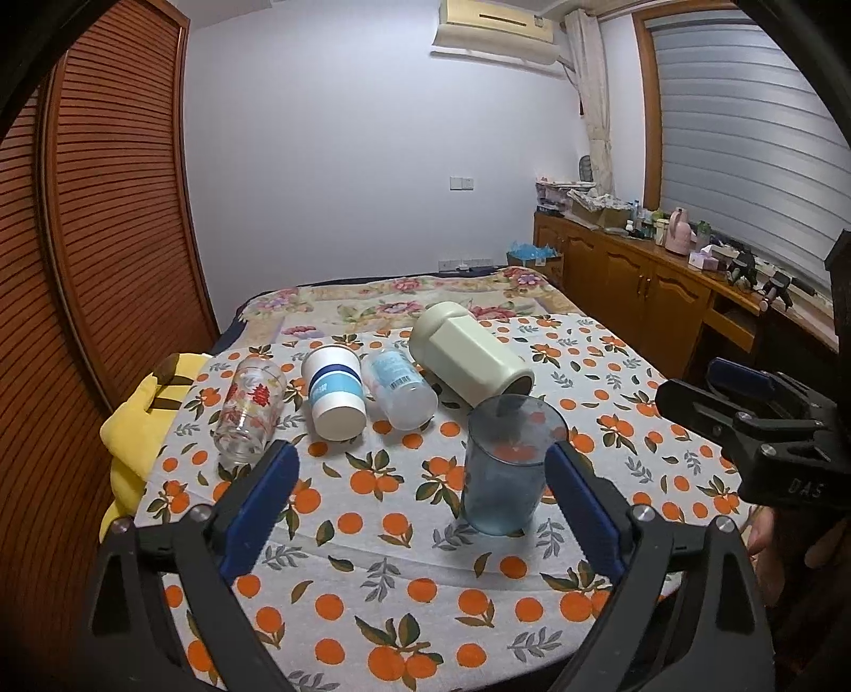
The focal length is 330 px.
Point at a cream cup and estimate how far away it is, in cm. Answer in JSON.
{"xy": [471, 360], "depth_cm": 32.6}
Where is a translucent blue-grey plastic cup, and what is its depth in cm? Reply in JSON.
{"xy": [504, 471], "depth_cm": 18.2}
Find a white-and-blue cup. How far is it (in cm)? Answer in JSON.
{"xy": [334, 392], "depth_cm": 30.2}
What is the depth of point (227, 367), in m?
0.43
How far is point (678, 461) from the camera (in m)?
0.27
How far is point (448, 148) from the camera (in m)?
1.90
